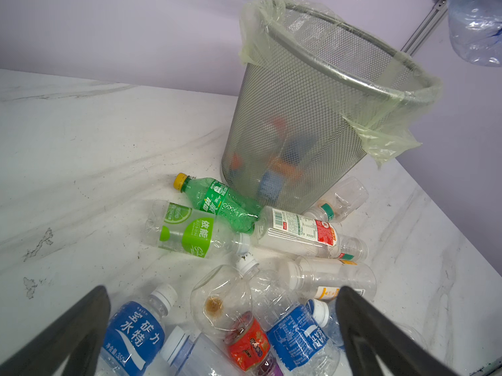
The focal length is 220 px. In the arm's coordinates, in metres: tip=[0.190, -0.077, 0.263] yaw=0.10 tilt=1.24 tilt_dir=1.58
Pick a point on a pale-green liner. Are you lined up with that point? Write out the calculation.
Pale-green liner: pixel (387, 139)
Going straight down, the gripper lands at: (170, 367)
Gap right in the image ≈ 0.212 m
Gap up in the image ≈ 0.189 m
Image right, in the arm's axes = (cos(yaw), sin(yaw)) = (cos(0.10), sin(0.10)) = (0.995, 0.100)
Image up, in the arm's axes = (-sin(yaw), cos(yaw)) = (-0.100, 0.995)
Move = gap right × image right + gap up × image up = 0.212 × (0.995, 0.100) + 0.189 × (-0.100, 0.995) = (0.192, 0.209) m
Target = tip + move = (0.190, -0.077) + (0.192, 0.209) = (0.382, 0.132) m
Distance to move = √(0.192² + 0.209²) = 0.284 m
Lined up (within 0.02 m)? 0.284 ≥ 0.02, so no
